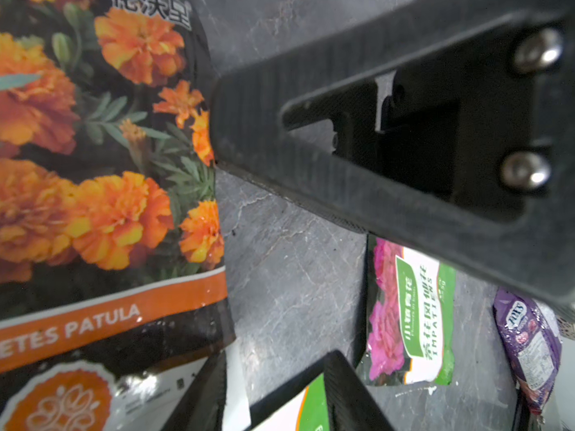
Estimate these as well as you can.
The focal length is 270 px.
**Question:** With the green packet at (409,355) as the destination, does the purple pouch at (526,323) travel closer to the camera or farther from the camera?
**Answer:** closer

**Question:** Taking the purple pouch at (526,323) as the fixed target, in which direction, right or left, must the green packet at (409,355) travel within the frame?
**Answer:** right

